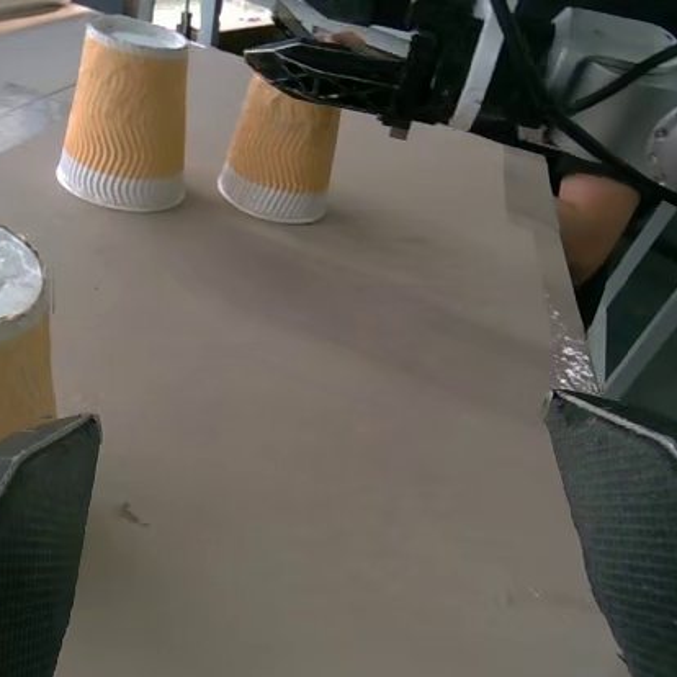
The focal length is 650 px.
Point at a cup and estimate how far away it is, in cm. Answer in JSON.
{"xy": [121, 162], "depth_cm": 33.6}
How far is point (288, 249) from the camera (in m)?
0.364
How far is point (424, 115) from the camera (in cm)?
29.8
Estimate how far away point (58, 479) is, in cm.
8.3
